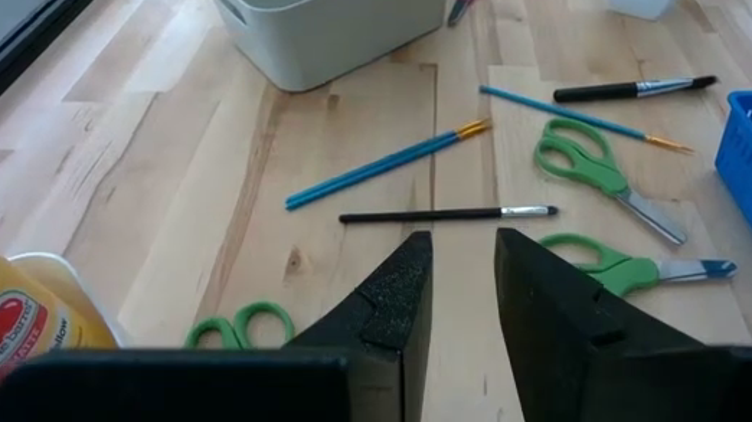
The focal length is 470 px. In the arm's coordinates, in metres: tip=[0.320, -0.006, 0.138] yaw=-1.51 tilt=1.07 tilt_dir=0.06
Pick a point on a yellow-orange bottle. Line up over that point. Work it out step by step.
Yellow-orange bottle: pixel (16, 321)
Spot straight below the gripper: (444, 418)
Error right in the picture ~ -0.146 m
Error up in the picture ~ 0.006 m
Picture right, in the arm's axes = (cos(yaw), sin(yaw)) = (cos(-1.51), sin(-1.51)) = (0.061, -0.998)
Picture up, in the arm's axes = (-sin(yaw), cos(yaw)) = (0.998, 0.061)
Move = error right * picture right + error up * picture up = -0.146 * (0.061, -0.998) + 0.006 * (0.998, 0.061) = (-0.003, 0.146) m
Goal = tip + move = (0.320, -0.006) + (-0.003, 0.146) = (0.317, 0.140) m
Distance to move = sqrt((-0.003)**2 + 0.146**2) = 0.146 m
Lined up already (within 0.02 m)? 0.146 >= 0.02, so no
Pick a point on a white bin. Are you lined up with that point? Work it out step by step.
White bin: pixel (329, 2)
Spot straight below the gripper: (444, 418)
Error right in the picture ~ -0.078 m
Error up in the picture ~ 0.257 m
Picture right, in the arm's axes = (cos(yaw), sin(yaw)) = (cos(-1.51), sin(-1.51)) = (0.061, -0.998)
Picture up, in the arm's axes = (-sin(yaw), cos(yaw)) = (0.998, 0.061)
Move = error right * picture right + error up * picture up = -0.078 * (0.061, -0.998) + 0.257 * (0.998, 0.061) = (0.252, 0.094) m
Goal = tip + move = (0.320, -0.006) + (0.252, 0.094) = (0.572, 0.088) m
Distance to move = sqrt(0.252**2 + 0.094**2) = 0.269 m
Lined up (within 0.02 m)? 0.269 >= 0.02, so no
